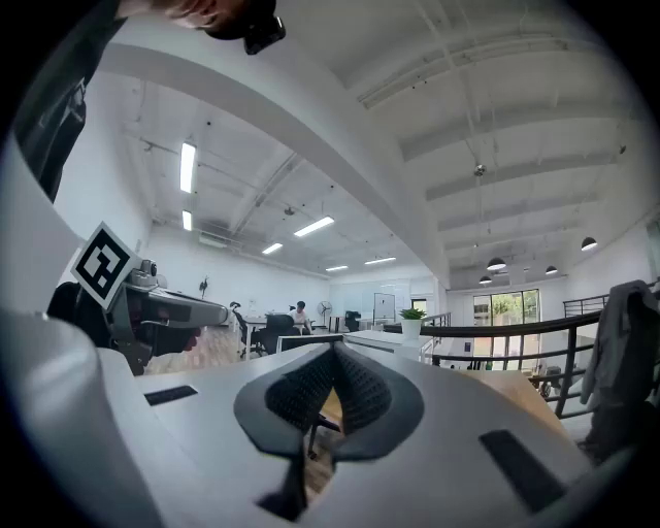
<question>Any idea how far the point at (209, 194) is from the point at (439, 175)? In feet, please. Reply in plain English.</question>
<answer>I'd say 19.0 ft.</answer>
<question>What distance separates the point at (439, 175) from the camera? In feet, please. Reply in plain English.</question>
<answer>Depth: 9.3 ft.</answer>
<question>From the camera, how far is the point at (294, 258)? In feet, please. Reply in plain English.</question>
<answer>23.6 ft.</answer>
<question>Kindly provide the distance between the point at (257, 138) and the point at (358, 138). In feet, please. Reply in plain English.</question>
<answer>Approximately 6.5 ft.</answer>
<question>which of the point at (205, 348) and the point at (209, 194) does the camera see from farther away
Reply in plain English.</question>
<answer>The point at (209, 194) is the farther one.</answer>
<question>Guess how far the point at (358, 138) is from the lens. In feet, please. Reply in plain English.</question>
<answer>4.3 ft from the camera.</answer>
